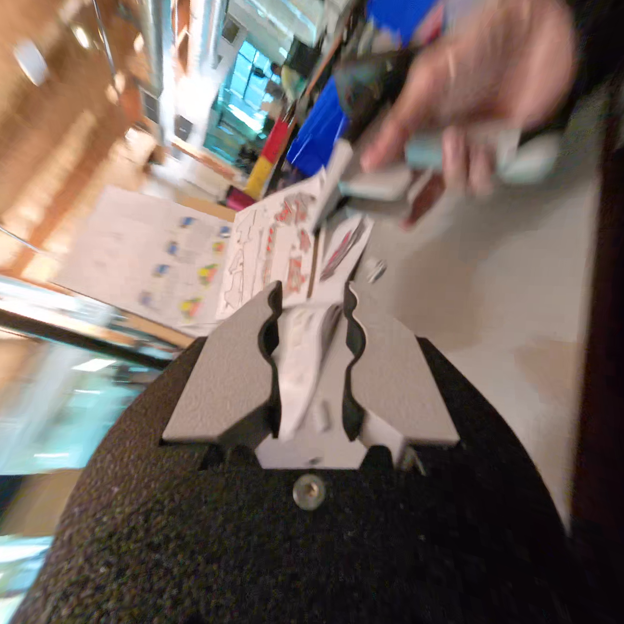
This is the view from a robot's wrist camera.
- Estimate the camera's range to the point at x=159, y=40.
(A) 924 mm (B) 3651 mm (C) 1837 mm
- (B)
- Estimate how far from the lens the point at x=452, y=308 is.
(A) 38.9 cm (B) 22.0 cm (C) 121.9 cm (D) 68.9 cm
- (B)
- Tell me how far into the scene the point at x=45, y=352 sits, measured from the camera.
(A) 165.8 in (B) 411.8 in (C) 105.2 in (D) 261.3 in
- (A)
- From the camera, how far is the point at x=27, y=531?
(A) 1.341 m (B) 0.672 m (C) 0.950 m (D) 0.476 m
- (A)
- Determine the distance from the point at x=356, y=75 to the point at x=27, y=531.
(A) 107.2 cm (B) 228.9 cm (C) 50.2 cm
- (B)
